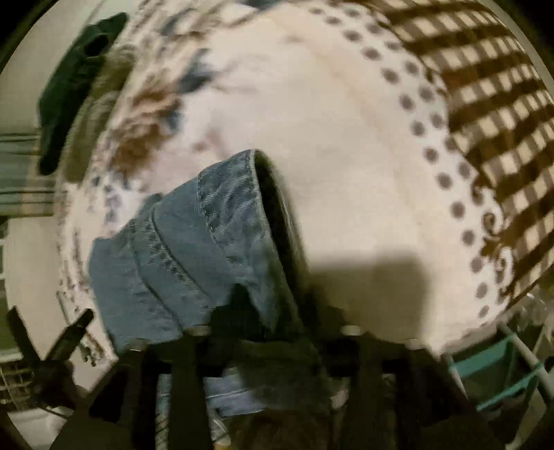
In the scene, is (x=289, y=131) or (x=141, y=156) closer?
(x=289, y=131)

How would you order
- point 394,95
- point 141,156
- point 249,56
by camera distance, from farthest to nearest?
1. point 141,156
2. point 249,56
3. point 394,95

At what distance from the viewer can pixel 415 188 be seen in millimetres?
106

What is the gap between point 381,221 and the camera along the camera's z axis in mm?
117

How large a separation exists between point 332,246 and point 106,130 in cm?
49.6

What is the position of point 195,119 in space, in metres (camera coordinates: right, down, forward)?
(-0.078, -0.113, 0.176)

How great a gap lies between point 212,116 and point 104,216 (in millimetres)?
309

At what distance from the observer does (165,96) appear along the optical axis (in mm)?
201

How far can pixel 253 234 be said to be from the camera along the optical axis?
108 mm

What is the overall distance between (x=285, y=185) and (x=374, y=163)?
0.061 metres

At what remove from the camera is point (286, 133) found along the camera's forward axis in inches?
5.45

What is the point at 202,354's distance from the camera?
6.6 cm

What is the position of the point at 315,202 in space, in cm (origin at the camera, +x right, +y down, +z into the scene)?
(2.6, -2.1, 13.4)

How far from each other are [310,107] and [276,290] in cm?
12.3

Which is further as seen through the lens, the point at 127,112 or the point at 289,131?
the point at 127,112

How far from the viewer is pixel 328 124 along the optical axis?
0.125 meters

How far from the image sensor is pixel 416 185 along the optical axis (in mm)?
106

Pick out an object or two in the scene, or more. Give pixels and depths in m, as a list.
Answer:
- cream floral fleece blanket [346,138]: 0.121 m
